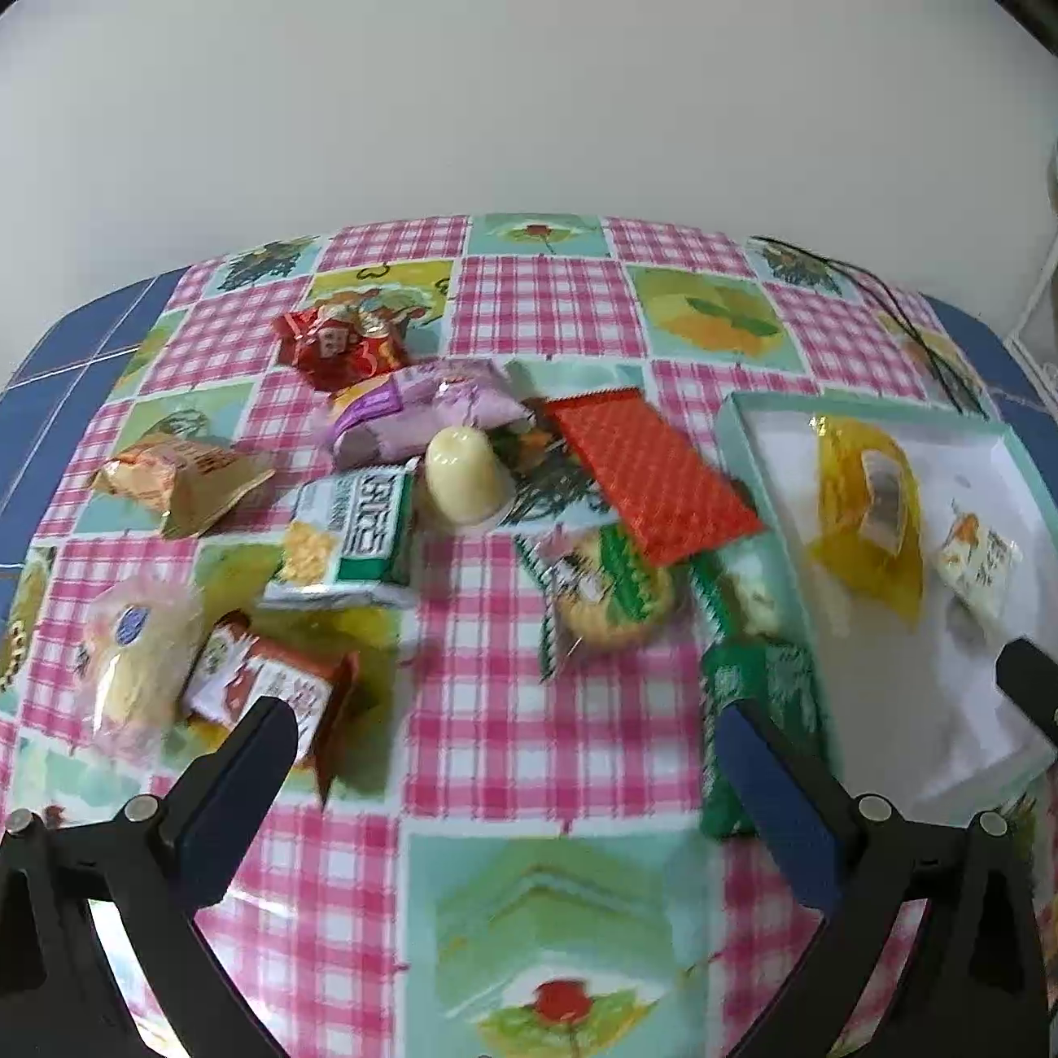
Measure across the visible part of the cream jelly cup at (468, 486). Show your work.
Physical span: about 4.9 cm
Endpoints: (468, 426), (468, 534)
Apparent span = 534 - 426 = 108 px
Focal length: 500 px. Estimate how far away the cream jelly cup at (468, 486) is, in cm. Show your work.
Distance = focal length * physical span / apparent span = 500 * 4.9 / 108 = 22.7 cm
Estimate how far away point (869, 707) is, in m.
0.18
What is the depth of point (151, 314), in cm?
35.4
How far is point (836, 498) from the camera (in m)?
0.21
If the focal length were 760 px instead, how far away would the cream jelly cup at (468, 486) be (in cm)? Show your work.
Distance = focal length * physical span / apparent span = 760 * 4.9 / 108 = 34.5 cm
